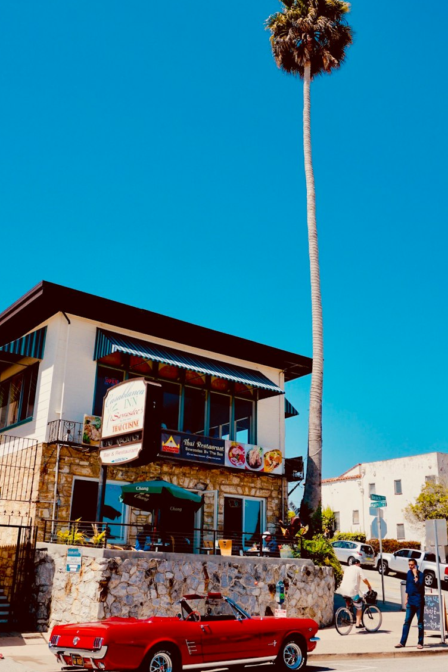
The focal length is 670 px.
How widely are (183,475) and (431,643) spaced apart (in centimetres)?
880

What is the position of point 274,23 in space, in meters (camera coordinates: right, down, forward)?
(2.03, -12.49, 26.77)

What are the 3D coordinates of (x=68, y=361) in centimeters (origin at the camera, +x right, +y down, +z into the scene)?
(-470, 77, 2013)

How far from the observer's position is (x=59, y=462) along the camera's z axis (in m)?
19.1

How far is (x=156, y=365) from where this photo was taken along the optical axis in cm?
2237

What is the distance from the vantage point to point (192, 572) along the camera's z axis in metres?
16.0

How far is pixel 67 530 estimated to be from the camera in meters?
17.5

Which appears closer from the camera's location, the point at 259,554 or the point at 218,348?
the point at 259,554

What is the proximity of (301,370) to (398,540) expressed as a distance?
2227 cm

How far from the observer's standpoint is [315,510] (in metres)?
21.4

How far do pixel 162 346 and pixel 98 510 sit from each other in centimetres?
564

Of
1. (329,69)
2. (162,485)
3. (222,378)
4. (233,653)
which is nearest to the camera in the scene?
(233,653)

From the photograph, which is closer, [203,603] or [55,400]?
[203,603]

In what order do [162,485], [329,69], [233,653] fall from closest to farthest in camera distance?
[233,653] < [162,485] < [329,69]

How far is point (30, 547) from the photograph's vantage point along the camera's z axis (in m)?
17.6

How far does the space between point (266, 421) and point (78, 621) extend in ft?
38.5

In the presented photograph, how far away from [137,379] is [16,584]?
6.25 m

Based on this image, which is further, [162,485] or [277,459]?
[277,459]

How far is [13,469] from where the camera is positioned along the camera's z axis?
810 inches

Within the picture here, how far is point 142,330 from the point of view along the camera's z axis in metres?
22.2

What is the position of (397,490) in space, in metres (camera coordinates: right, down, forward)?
(11.68, 10.42, 45.22)

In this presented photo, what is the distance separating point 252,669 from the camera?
11.8 m

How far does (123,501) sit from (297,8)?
20.3 m
